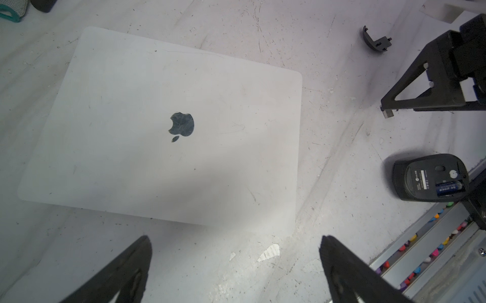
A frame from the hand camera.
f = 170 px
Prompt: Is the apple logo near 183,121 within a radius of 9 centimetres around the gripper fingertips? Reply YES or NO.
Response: NO

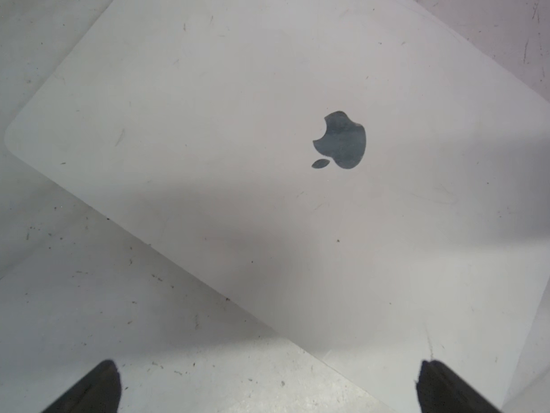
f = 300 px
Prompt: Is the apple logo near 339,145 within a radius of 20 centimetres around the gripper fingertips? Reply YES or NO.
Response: YES

